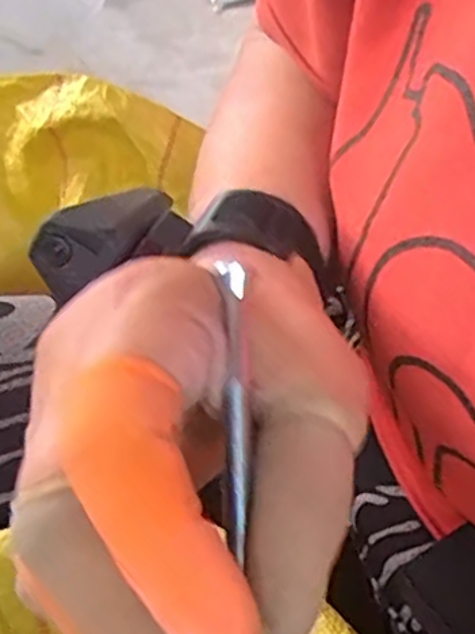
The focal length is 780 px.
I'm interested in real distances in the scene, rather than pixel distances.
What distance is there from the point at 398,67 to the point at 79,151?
0.33m

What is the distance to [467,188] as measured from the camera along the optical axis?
221 millimetres

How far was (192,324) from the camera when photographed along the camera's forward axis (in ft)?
0.55

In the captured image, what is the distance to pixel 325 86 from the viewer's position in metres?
0.32

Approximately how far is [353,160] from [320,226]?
2.9 centimetres

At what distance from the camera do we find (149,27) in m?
1.71

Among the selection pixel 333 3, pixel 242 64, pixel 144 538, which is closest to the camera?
pixel 144 538

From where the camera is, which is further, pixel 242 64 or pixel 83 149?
pixel 83 149

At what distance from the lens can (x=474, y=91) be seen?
0.22m

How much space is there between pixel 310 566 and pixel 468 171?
0.12m

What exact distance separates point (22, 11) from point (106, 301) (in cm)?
74.5

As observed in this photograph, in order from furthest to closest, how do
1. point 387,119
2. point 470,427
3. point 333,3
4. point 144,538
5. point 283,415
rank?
point 333,3 > point 387,119 > point 470,427 > point 283,415 > point 144,538

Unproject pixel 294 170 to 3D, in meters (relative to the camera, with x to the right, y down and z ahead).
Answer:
(0.022, -0.057, 0.304)

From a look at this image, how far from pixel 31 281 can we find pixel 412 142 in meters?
0.41

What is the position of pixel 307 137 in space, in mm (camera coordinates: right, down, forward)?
(28, -71, 313)

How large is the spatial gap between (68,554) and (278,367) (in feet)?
0.21

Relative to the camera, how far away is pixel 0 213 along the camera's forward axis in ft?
1.89

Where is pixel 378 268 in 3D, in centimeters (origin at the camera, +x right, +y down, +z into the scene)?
(4.4, -1.5, 25.1)

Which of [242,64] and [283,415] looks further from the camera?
[242,64]

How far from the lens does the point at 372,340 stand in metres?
0.26

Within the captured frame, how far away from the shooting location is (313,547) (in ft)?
0.54

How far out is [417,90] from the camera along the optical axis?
24.5cm

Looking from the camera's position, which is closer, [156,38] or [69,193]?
[69,193]
